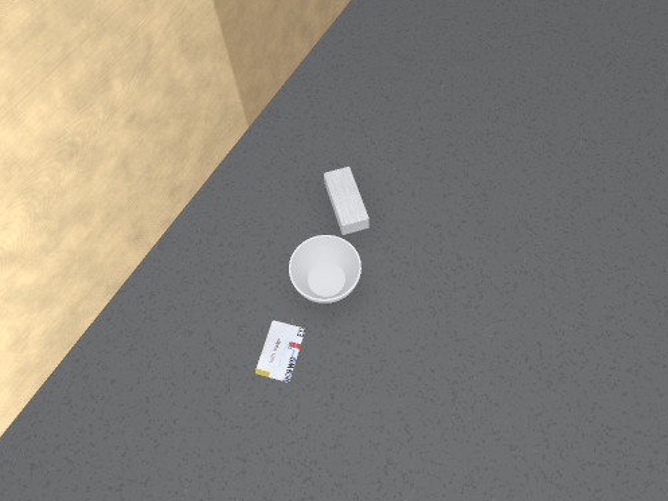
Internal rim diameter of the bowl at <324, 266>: 10.5 cm
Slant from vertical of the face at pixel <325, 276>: 90°
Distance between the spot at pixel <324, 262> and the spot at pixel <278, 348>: 15.6 cm
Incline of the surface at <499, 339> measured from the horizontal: 0°
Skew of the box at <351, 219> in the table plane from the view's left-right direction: 74°
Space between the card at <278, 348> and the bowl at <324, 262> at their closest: 4.6 cm
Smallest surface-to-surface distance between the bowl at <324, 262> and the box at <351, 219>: 3.4 cm
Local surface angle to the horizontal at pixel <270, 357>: 0°
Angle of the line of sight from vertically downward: 26°
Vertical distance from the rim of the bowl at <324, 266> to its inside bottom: 4.7 cm
